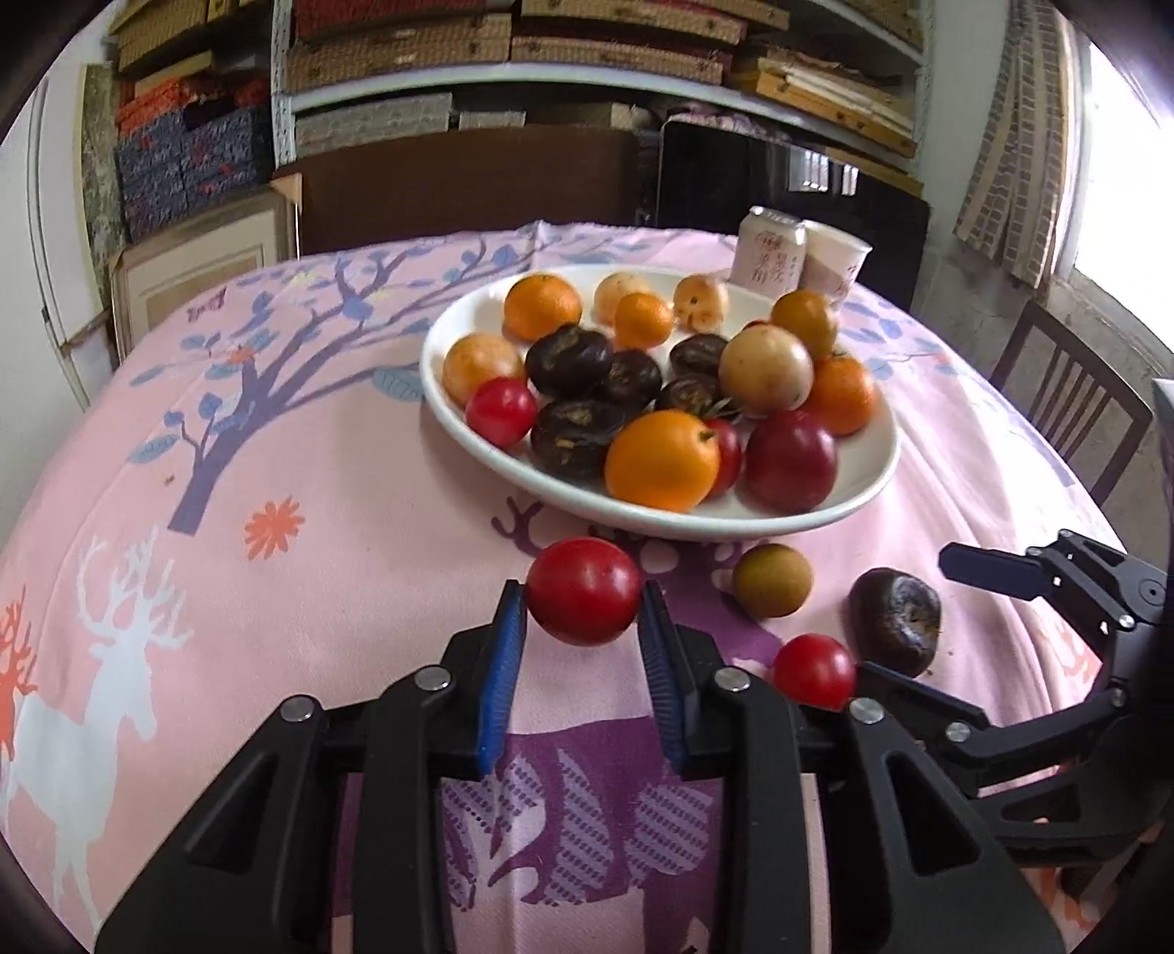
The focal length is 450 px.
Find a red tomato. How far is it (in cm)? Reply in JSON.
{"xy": [580, 584], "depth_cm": 11.1}
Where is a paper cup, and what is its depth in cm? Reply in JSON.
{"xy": [833, 260], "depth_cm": 33.0}
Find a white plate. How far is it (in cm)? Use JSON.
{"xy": [870, 452], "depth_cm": 19.1}
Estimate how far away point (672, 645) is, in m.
0.09
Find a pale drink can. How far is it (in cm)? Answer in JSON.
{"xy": [772, 240], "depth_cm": 32.3}
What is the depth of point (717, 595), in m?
0.16
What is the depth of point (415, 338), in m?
0.28
